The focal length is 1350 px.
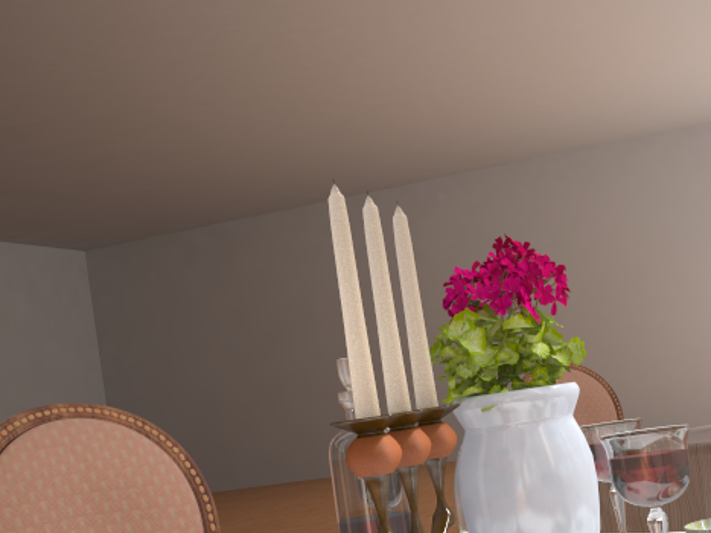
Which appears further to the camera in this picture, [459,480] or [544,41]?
[544,41]

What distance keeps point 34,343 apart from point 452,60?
9189 mm

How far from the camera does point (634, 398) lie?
1817 centimetres

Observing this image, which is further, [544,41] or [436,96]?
[436,96]

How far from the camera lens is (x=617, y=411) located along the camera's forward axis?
14.1ft

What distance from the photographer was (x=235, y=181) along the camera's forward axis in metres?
17.3

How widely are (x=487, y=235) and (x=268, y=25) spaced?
864 centimetres

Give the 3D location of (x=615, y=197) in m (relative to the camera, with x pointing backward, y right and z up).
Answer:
(-18.41, 3.53, 0.93)

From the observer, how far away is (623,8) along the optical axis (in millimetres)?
11910

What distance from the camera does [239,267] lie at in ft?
66.7

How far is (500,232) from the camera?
746 inches

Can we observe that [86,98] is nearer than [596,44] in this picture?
Yes

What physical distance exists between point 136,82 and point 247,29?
5.03ft

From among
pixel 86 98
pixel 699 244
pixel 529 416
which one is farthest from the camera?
pixel 699 244

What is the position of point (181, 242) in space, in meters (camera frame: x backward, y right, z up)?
(-20.69, -2.64, 0.35)

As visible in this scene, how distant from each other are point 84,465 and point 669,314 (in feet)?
55.4

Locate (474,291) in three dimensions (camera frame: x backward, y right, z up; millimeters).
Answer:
(-1052, 92, -20)

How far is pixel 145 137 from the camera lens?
556 inches

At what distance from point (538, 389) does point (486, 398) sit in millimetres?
40

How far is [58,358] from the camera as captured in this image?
65.6 ft

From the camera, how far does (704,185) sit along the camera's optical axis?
18.0 m

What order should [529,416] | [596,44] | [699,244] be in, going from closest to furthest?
[529,416] < [596,44] < [699,244]

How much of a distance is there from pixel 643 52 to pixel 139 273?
9.82 meters
